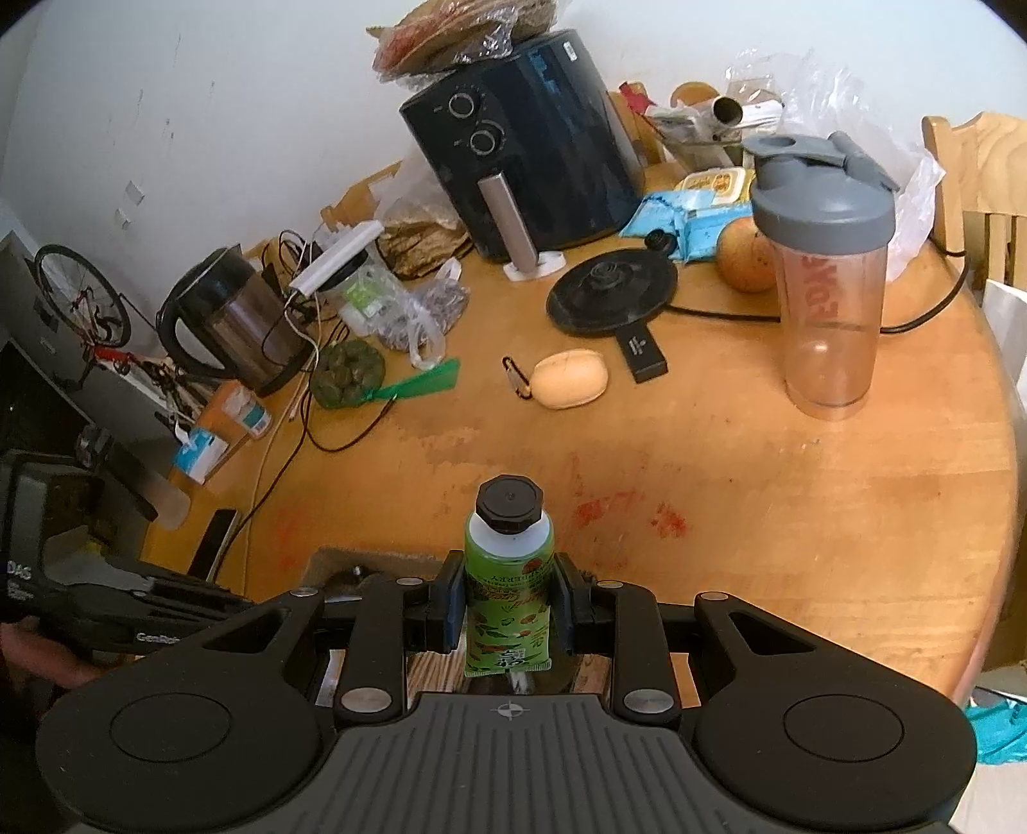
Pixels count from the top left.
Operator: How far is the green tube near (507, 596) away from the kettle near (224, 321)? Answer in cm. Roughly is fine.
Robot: 76 centimetres.
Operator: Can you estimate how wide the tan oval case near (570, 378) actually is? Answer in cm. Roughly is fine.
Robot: 5 centimetres.
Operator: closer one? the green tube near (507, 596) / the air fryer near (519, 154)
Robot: The green tube.
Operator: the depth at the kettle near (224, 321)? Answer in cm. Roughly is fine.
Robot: 65 centimetres.
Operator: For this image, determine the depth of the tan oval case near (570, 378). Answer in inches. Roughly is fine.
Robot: 16 inches.
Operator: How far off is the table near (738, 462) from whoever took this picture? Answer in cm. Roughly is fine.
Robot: 33 centimetres.
